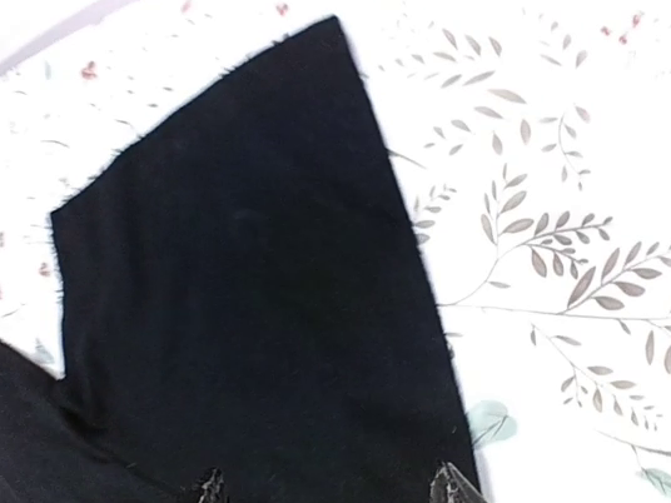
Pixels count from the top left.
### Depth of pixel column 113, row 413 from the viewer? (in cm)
Somewhere near 19.6cm.

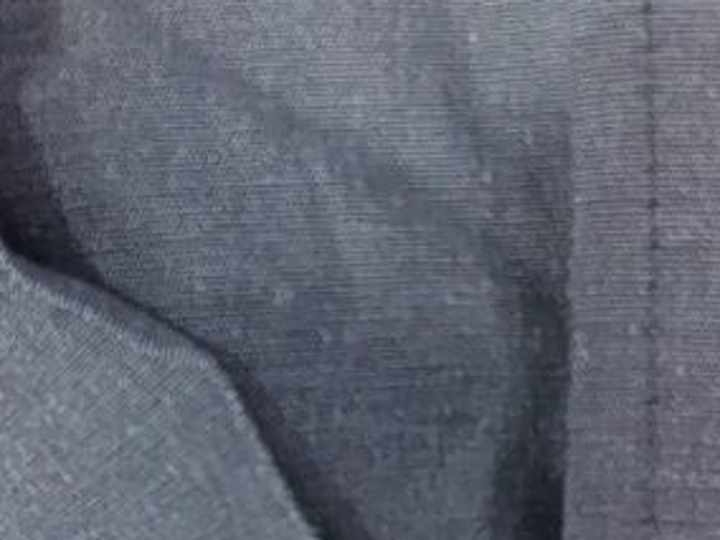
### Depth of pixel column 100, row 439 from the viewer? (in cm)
Somewhere near 8.6cm.

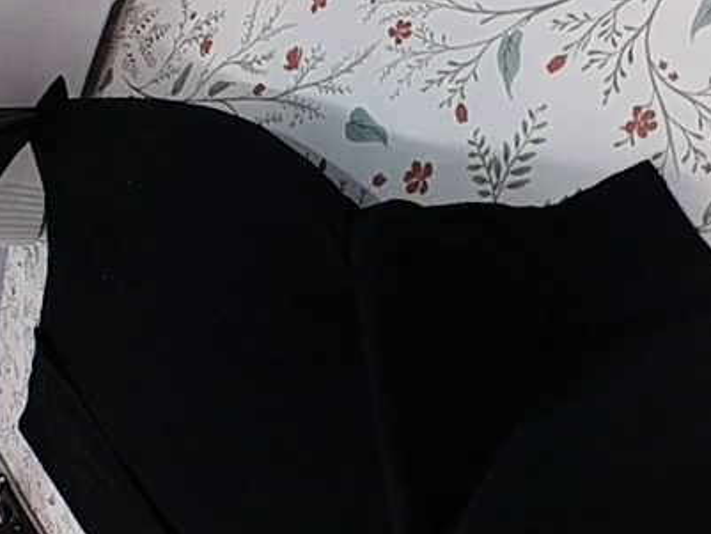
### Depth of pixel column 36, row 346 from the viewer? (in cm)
Somewhere near 57.5cm.

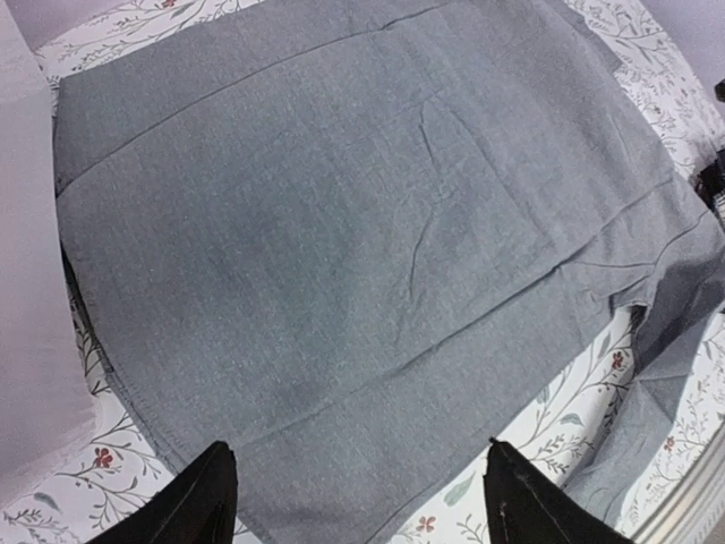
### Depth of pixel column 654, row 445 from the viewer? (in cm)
Somewhere near 23.9cm.

